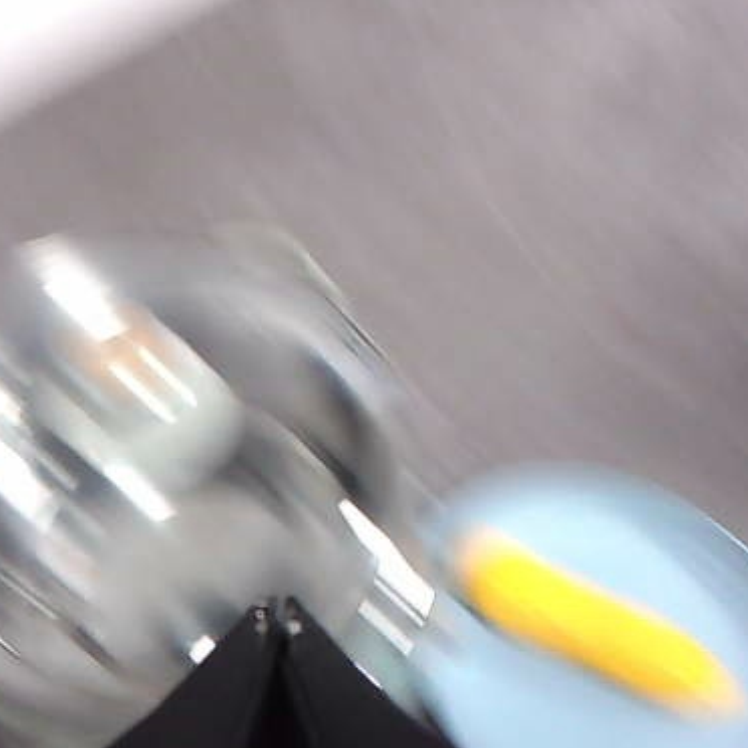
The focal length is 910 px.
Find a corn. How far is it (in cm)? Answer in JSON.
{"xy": [594, 624], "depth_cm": 46.3}
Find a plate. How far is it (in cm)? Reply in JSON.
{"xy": [566, 732], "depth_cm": 45.3}
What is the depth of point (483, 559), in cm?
49.4
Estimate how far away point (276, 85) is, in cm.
81.4
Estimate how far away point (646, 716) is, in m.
0.454
